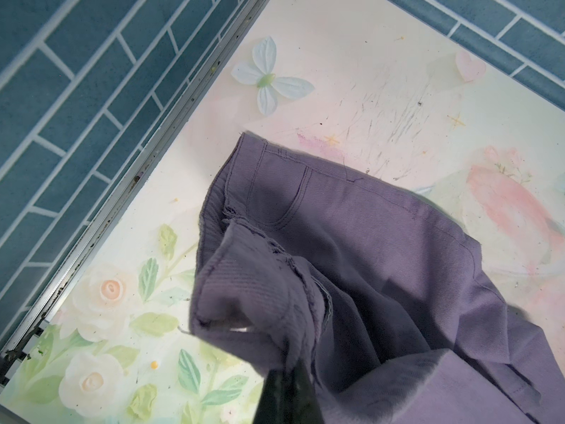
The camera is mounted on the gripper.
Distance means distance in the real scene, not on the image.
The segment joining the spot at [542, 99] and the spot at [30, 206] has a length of 717 millimeters.
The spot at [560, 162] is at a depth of 360 millimeters.
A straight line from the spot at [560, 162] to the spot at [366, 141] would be 311 millimeters long.
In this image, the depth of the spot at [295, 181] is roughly 317 millimeters.
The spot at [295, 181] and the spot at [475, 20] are 363 millimeters apart.
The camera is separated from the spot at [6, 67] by 192 millimeters.
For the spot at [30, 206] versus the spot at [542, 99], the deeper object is the spot at [542, 99].
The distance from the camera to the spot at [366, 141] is 344 millimeters.
